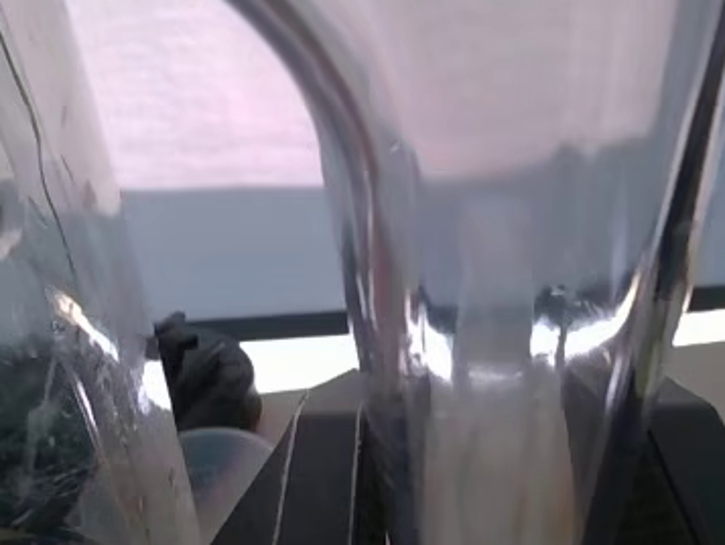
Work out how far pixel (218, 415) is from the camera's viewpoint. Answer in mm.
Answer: approximately 532 mm
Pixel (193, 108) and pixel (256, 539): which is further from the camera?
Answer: pixel (193, 108)
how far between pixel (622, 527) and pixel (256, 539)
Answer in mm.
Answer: approximately 36 mm
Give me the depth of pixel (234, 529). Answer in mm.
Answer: approximately 65 mm
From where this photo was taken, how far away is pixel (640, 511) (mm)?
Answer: approximately 71 mm
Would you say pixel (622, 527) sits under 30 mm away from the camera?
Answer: nope
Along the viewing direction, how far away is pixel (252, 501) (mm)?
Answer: approximately 67 mm
